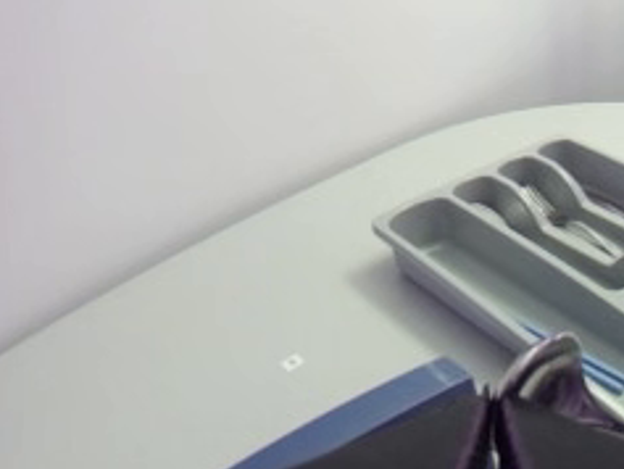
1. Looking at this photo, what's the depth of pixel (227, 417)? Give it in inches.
19.6 in.
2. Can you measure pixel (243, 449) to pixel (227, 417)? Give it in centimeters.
3.9 cm.
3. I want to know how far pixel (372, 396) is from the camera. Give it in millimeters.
207 mm.
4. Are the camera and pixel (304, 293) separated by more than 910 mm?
No.
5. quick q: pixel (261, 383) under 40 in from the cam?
Yes.
